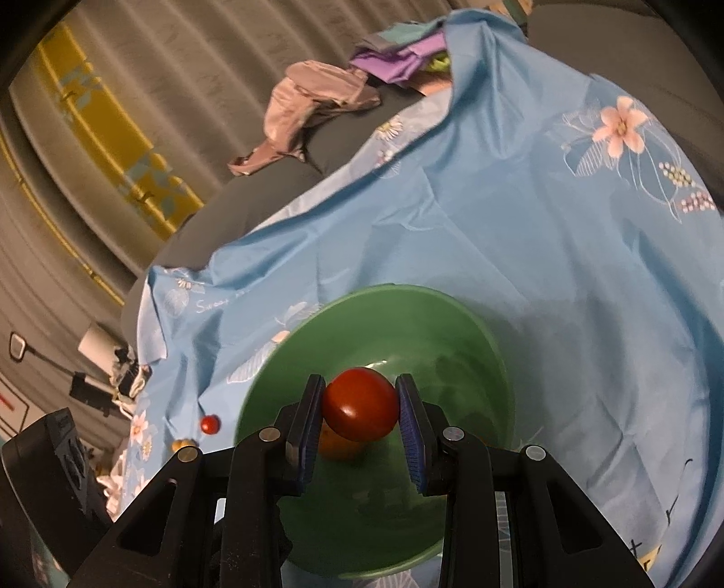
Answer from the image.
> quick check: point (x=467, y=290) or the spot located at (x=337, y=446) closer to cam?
It looks like the spot located at (x=337, y=446) is nearer.
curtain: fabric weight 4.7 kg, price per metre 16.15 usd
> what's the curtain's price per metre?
16.15 usd
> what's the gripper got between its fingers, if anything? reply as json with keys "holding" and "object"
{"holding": true, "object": "shiny round red tomato-like item"}
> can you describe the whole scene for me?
a black two-fingered gripper is holding a shiny red round item above a green bowl, which has an orange-ish round thing in it. the bowl sits on a wrinkled blue cloth with flowers on it, and a few small red and yellow items lie off to the left. behind that there's a dark couch with some crumpled clothes on it and a striped curtain.
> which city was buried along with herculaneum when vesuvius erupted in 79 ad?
pompeii
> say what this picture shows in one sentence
a black gripper holds a round red tomato-like item over a green bowl on a blue floral cloth.
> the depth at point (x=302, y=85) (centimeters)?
41.4 cm, roughly.
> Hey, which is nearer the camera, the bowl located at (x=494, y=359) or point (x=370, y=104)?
The bowl located at (x=494, y=359) sits closer.
